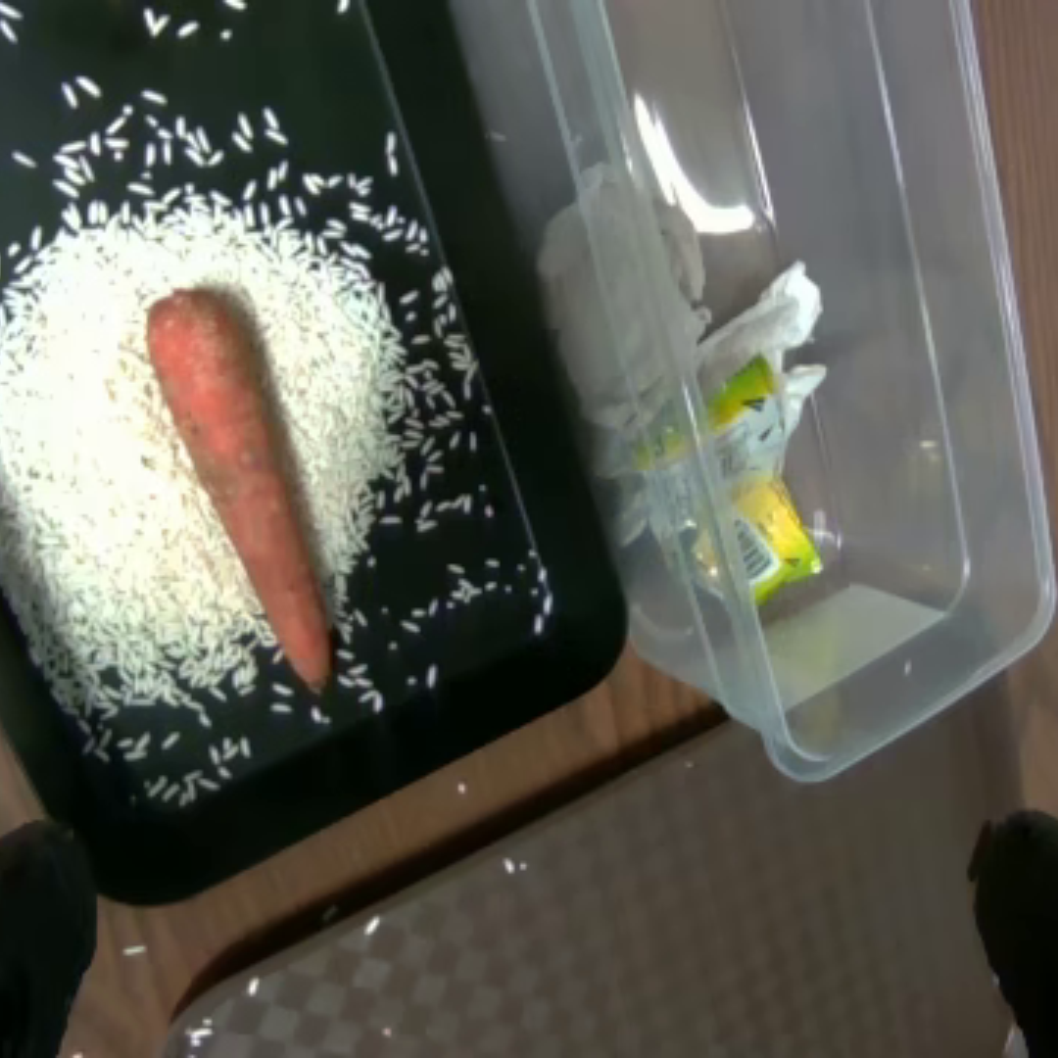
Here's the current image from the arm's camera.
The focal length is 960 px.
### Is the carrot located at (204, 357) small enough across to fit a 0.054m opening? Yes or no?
yes

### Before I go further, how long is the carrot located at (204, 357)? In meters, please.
0.130

